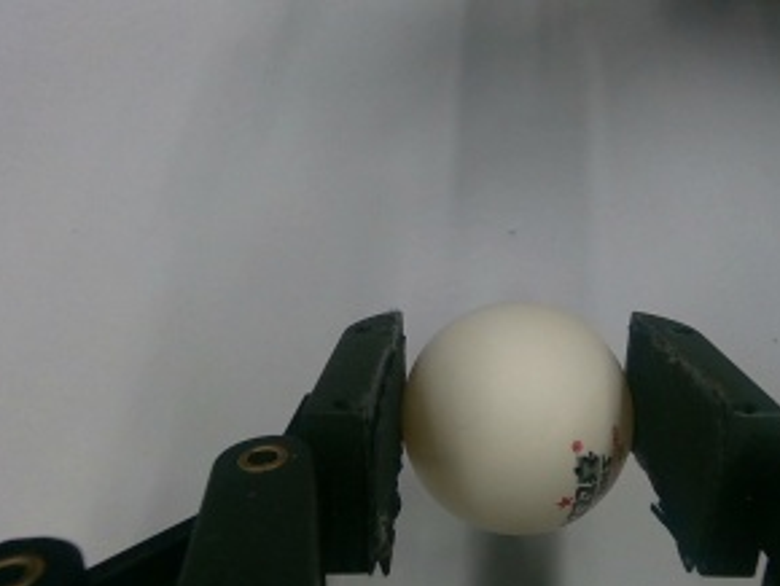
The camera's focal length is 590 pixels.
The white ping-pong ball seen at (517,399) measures 3 centimeters across.
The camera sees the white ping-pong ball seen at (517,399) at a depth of 7 centimeters.
